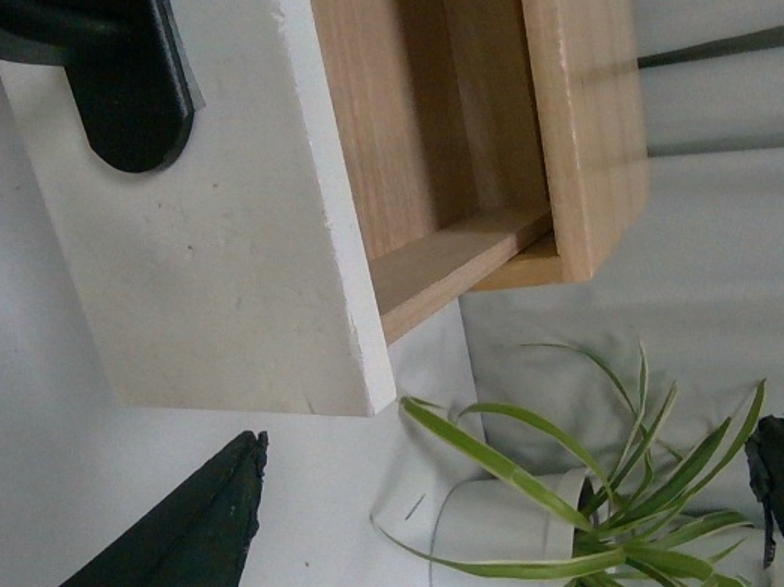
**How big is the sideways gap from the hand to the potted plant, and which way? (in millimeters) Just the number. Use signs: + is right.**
130

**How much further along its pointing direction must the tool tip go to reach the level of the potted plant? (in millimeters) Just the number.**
232

